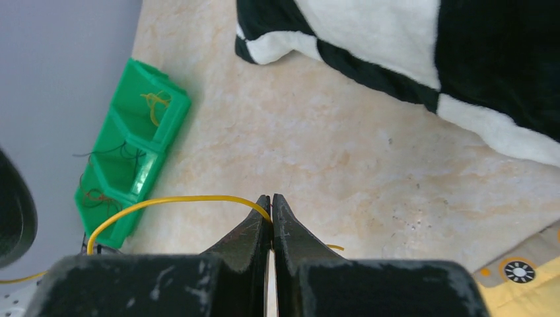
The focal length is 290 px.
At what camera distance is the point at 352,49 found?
0.881ft

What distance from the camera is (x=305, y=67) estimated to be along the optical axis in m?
0.403

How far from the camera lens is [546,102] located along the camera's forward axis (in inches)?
6.04

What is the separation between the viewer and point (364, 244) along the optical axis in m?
0.317

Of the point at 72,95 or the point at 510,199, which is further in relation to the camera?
the point at 72,95

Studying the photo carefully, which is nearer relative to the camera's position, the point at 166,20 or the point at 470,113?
the point at 470,113

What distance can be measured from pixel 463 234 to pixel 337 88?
21.4cm

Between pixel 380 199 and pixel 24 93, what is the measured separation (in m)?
0.807

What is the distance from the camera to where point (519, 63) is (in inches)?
5.87

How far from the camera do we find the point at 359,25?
221 mm

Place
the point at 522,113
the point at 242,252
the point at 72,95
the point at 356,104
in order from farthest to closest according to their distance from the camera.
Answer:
1. the point at 72,95
2. the point at 356,104
3. the point at 522,113
4. the point at 242,252

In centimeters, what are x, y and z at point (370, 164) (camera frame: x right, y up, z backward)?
(10.3, -0.5, -32.6)

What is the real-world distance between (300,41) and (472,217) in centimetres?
25.9

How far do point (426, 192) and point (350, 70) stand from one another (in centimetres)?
14.6

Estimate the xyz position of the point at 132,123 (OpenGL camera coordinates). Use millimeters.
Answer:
(-300, 74, -577)

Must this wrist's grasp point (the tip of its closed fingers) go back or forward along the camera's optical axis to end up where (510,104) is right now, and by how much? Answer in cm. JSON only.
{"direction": "forward", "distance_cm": 2.8}

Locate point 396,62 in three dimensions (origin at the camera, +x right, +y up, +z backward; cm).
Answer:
(9.6, 8.1, -23.4)

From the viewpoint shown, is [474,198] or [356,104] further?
[356,104]

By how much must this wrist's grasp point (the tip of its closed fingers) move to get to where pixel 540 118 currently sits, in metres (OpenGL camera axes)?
(0.157, 0.045, -0.016)

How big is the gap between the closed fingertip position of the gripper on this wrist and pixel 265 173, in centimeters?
27.2

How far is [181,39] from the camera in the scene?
62.4cm

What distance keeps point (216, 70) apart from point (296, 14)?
0.907ft

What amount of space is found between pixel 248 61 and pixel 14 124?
0.597 m

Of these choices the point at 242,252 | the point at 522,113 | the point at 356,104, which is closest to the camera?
the point at 242,252

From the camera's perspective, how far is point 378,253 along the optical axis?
30.7 cm

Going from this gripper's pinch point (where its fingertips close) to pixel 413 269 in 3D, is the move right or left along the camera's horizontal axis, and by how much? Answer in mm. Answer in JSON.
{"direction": "right", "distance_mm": 19}

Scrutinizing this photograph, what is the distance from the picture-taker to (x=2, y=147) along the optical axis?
637 millimetres
